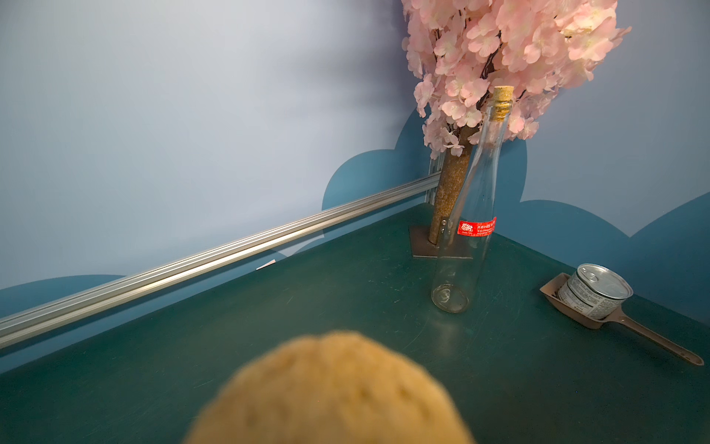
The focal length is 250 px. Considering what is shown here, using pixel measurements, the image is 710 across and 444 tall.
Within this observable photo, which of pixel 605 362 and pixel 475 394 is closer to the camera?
pixel 475 394

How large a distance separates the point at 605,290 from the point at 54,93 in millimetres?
857

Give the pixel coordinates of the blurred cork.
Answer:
(330, 392)

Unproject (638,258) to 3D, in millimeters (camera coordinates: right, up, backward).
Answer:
(598, -30, -512)

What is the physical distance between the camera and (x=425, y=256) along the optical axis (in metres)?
0.595

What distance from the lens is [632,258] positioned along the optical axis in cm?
52.0

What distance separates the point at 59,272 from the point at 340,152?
0.550 metres

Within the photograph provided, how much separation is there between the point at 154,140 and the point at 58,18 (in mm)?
147

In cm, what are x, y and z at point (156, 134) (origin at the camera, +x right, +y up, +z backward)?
(-31.2, 16.2, -40.0)

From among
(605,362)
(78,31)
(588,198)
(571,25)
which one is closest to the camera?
(571,25)

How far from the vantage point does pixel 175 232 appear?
1.557 feet

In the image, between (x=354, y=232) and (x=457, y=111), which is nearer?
(x=457, y=111)

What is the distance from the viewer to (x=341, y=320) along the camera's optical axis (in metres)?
0.452

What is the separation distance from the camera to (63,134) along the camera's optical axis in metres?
0.343

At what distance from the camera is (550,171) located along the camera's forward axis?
0.588 metres

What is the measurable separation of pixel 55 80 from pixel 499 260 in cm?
81.4

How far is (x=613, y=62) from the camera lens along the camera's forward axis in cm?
46.0

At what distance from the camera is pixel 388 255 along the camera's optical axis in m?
0.606
